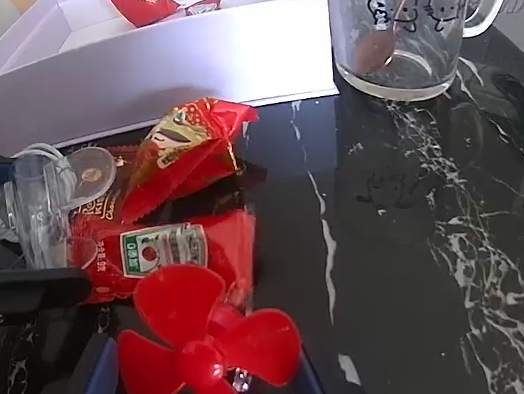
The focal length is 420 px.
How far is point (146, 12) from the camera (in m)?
0.32
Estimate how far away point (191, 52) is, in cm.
19.9
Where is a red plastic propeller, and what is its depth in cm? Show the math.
Pixel: (178, 302)
Edges: (150, 328), (286, 382)
Size in the image = sqrt((286 - 150)**2 + (382 - 328)**2) = 146 px
True size ~ 4.0 cm
Distance from the camera = focal length * true size / size in the image = 420 * 4.0 / 146 = 11.5 cm
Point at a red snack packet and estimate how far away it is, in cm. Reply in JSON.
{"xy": [186, 151], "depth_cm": 15.1}
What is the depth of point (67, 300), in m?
0.15
